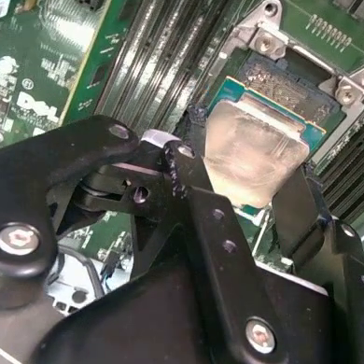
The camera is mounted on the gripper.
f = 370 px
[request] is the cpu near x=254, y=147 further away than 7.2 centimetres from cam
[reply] Yep.
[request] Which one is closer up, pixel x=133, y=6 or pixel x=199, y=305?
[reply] pixel x=199, y=305
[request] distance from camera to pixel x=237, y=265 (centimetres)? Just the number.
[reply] 7.5
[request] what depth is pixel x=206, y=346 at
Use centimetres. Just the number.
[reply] 6.3
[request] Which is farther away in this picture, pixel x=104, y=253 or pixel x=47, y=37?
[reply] pixel x=104, y=253
